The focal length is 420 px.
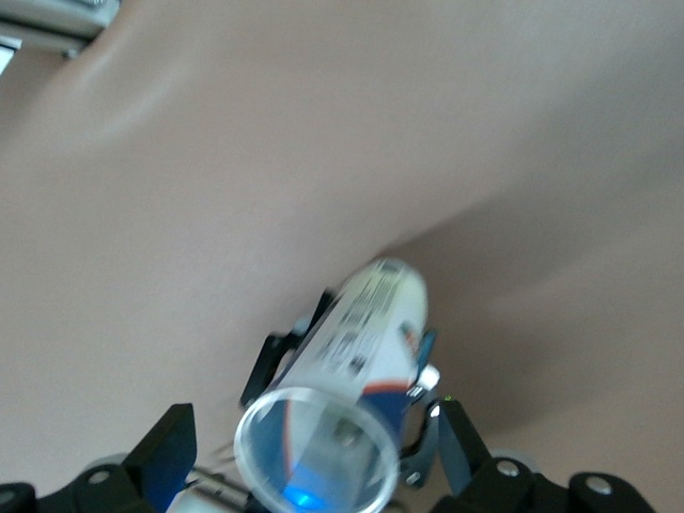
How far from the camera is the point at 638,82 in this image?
0.925 feet

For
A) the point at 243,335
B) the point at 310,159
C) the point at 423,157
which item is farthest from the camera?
the point at 243,335

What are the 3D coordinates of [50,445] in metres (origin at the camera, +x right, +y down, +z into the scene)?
(-0.392, 0.250, 0.547)

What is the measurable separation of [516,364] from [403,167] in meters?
0.200

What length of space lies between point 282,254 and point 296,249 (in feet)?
0.049

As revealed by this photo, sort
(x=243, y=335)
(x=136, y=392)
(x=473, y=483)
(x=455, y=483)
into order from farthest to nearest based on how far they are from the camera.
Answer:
(x=136, y=392) → (x=243, y=335) → (x=455, y=483) → (x=473, y=483)

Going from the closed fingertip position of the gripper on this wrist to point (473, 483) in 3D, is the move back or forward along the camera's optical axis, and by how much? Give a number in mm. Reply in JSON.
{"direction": "back", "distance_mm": 64}

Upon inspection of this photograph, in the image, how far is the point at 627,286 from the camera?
12.70 inches

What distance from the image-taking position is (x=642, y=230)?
12.14 inches

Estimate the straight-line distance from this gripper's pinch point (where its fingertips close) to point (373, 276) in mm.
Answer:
148

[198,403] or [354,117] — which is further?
[198,403]

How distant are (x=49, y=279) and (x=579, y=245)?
0.537m

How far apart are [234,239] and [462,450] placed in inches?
12.47

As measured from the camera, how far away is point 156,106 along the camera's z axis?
37.3cm

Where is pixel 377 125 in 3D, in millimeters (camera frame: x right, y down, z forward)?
(27, -108, 335)

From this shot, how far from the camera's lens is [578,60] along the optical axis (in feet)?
0.942

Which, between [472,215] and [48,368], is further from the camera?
[48,368]

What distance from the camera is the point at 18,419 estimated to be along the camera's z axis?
0.546m

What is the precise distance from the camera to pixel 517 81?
30.0cm

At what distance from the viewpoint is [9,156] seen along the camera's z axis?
0.425 meters

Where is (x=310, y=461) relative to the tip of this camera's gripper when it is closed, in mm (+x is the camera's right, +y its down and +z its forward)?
(-5, 32, 23)

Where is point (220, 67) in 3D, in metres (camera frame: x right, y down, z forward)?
(-0.106, -0.162, 0.350)

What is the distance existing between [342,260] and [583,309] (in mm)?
205

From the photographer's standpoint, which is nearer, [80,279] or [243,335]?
[243,335]

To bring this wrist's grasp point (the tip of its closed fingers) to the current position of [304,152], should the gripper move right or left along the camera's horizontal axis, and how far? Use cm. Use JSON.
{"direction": "left", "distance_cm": 2.4}

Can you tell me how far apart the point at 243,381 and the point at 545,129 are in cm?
36.7

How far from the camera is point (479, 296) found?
1.165 ft
